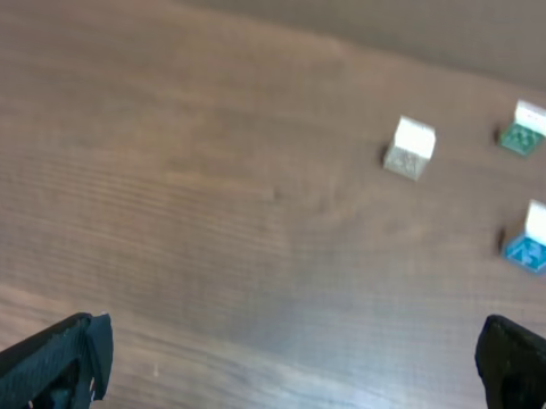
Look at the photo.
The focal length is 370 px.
What's the approach-axis offset to the whitish cube at x=410, y=151 from the fingertips? Answer in millimetres. 220 mm
Where does the whitish cube at x=410, y=151 sit laterally compared with the fingertips? Answer in millimetres. 105 mm to the right
